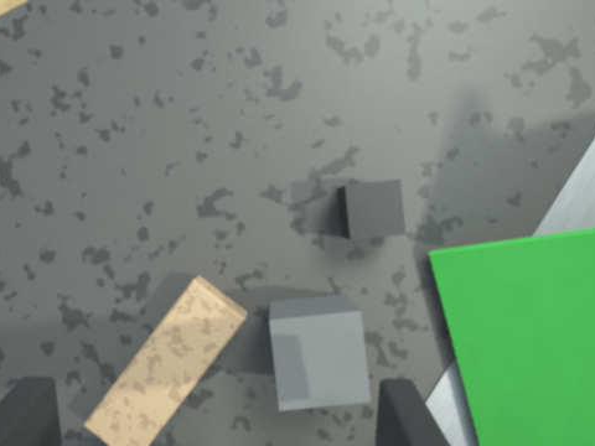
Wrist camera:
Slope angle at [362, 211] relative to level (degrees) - 0°
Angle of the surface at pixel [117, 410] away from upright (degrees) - 90°
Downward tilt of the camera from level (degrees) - 87°
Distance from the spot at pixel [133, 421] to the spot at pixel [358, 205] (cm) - 10 centimeters
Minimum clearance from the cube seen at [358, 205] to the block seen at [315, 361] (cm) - 2 centimeters
